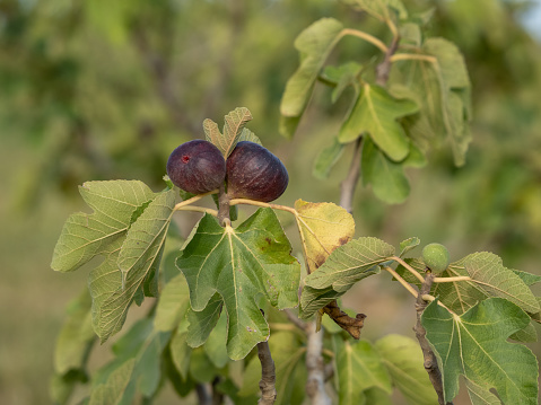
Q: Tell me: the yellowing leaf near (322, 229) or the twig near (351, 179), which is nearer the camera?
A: yellowing leaf
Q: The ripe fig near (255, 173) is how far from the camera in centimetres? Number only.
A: 67.5
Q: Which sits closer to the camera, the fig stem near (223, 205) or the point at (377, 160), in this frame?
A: fig stem near (223, 205)
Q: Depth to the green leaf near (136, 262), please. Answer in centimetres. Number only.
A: 65.6
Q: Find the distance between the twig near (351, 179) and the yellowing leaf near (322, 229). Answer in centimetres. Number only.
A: 27.1
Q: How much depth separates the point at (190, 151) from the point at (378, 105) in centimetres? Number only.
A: 26.3
